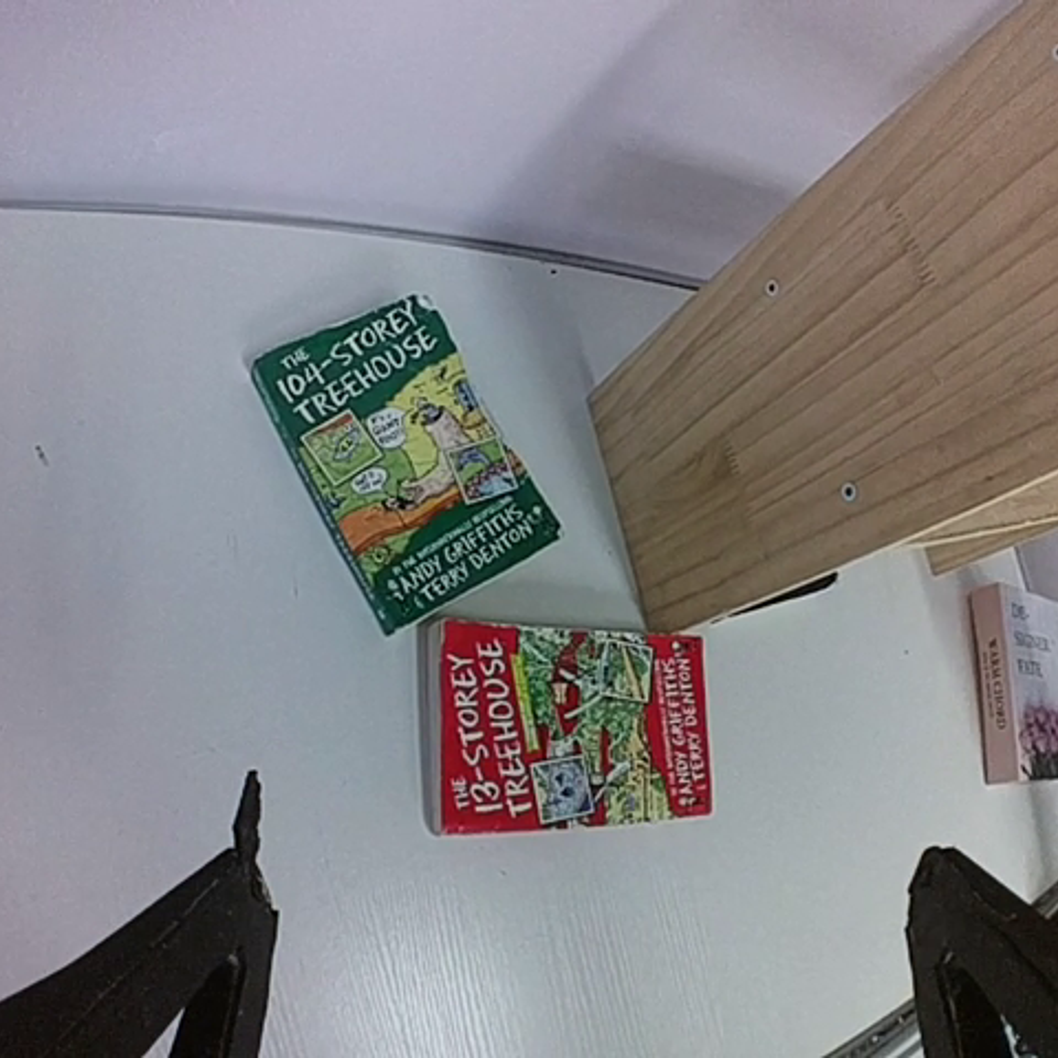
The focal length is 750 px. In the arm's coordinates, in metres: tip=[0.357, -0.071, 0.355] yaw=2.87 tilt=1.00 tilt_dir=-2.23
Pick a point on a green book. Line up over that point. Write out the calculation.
Green book: at (419, 486)
Spot straight below the gripper: (276, 848)
Gap right in the image: about 0.058 m
Gap up in the image: about 0.227 m
Image right, in the arm's axes = (cos(yaw), sin(yaw)) = (cos(2.87), sin(2.87)) = (-0.963, 0.268)
Image up, in the arm's axes = (-sin(yaw), cos(yaw)) = (-0.268, -0.963)
Move = gap right * image right + gap up * image up = 0.058 * (-0.963, 0.268) + 0.227 * (-0.268, -0.963) = (-0.117, -0.203) m
Target = tip + move = (0.357, -0.071) + (-0.117, -0.203) = (0.240, -0.274) m
Distance to move = sqrt((-0.117)^2 + (-0.203)^2) = 0.234 m
Lined up before the move (within 0.02 m)? 0.234 >= 0.02, so no
